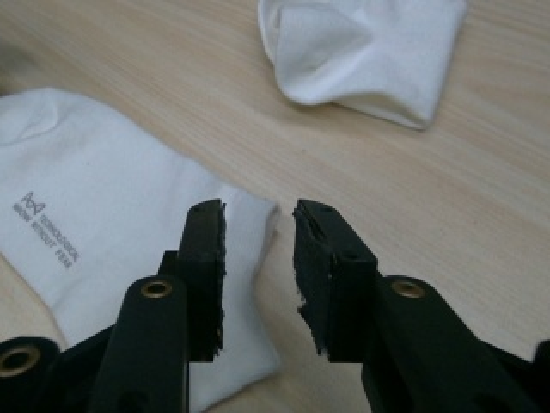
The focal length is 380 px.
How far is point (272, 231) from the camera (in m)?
0.147
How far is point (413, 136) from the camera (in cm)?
16.4
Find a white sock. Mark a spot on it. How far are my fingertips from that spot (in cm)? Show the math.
Where the fingertips would meet: at (255, 228), depth: about 11.2 cm
White sock: at (78, 191), depth: about 16.4 cm
Ahead = object depth - fingertip depth = 16.4 - 11.2 = 5.2 cm
Right of the fingertips: about -7.4 cm
Down from the fingertips: about -1.3 cm
Straight-line distance = sqrt(ahead^2 + right^2 + down^2) = sqrt(5.2^2 + (-7.4)^2 + (-1.3)^2) = 9.1 cm
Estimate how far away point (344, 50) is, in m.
0.172
